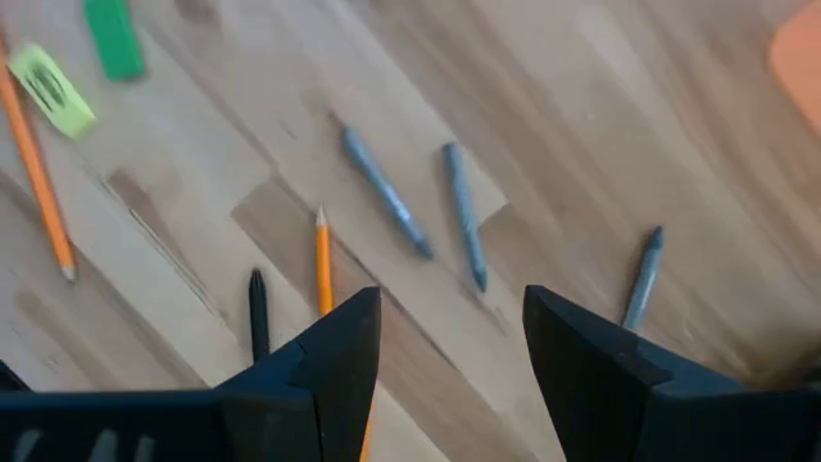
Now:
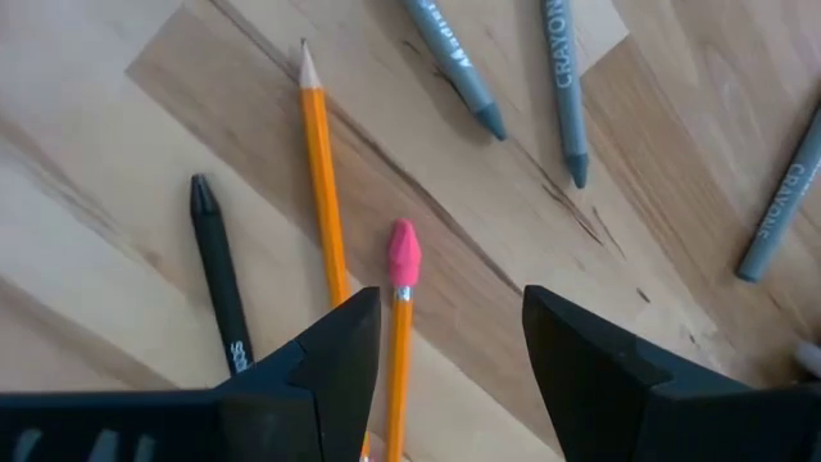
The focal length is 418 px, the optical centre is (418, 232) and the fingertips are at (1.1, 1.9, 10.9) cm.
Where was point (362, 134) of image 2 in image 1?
[351, 253]
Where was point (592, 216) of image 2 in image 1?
[496, 312]
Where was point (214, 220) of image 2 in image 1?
[261, 291]
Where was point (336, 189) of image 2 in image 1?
[331, 280]
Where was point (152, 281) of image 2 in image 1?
[221, 328]
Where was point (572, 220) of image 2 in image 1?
[482, 314]
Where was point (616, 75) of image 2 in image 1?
[502, 225]
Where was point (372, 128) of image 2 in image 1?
[356, 250]
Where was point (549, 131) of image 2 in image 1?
[463, 257]
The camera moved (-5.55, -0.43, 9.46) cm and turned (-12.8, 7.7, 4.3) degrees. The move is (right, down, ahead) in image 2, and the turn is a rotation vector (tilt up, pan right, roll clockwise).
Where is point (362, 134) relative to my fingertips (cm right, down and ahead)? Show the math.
In image 1: (351, 253)
Lens distortion: small
Corrected for the turn = (351, 253) rotated by (12.8, -7.7, -4.3) degrees = (289, 165)
Disparity in x = 289 - 362 = -73 px
Pixels from centre = 289 - 418 = -129 px
Depth = (focal length * move right - pixels from centre * move ahead) / disparity = (418 * (-5.55) - (-129) * 9.46) / (-73) = (-2319.9 - (-1220.34)) / (-73) = -1099.56 / (-73) = 15.1 cm
Right of the camera = (x - centre x) * depth / focal length = (362 - 418) * 15.1 / 418 = -2.0 cm
Down from the camera = (y - centre y) * depth / focal length = (134 - 232) * 15.1 / 418 = -3.5 cm
Offset = (right, down, depth) - fingertips = (-2.0, -3.5, 15.1) - (1.1, 1.9, 10.9) = (-3.1, -5.4, 4.2) cm
Between the fingers? no
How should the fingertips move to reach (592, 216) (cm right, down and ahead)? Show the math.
In image 1: (496, 312)
Lens distortion: small
Corrected for the turn = (496, 312) rotated by (12.8, -7.7, -4.3) degrees = (440, 213)
Disparity in x = 440 - 592 = -152 px
Pixels from centre = 440 - 418 = 22 px
Depth = (focal length * move right - pixels from centre * move ahead) / disparity = (418 * (-5.55) - 22 * 9.46) / (-152) = (-2319.9 - 208.12) / (-152) = -2528.02 / (-152) = 16.6 cm
Right of the camera = (x - centre x) * depth / focal length = (592 - 418) * 16.6 / 418 = 6.9 cm
Down from the camera = (y - centre y) * depth / focal length = (216 - 232) * 16.6 / 418 = -0.6 cm
Offset = (right, down, depth) - fingertips = (6.9, -0.6, 16.6) - (1.1, 1.9, 10.9) = (5.8, -2.5, 5.7) cm
Between the fingers? no
